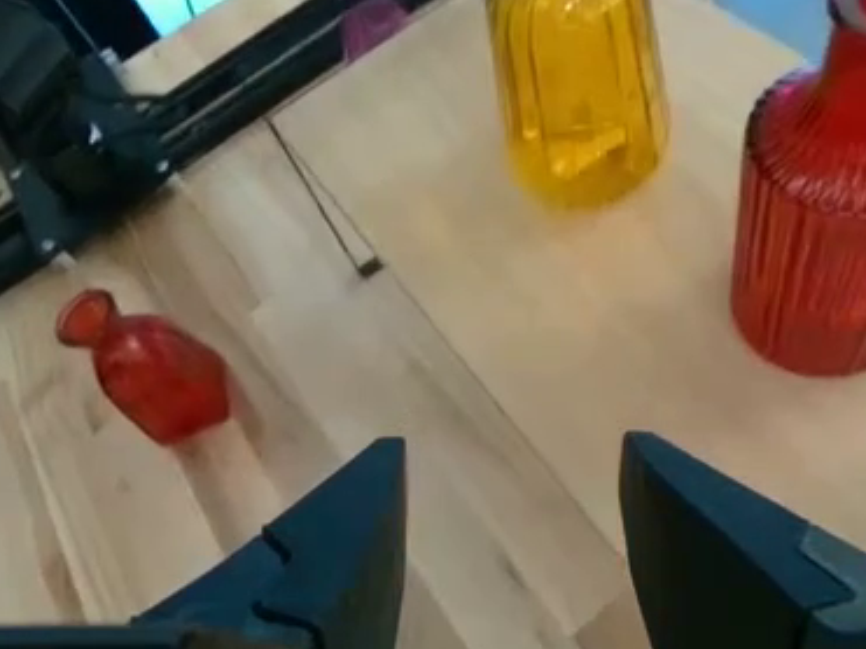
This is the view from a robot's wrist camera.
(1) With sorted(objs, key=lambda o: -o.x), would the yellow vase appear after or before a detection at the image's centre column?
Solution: before
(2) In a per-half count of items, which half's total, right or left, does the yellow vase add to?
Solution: right
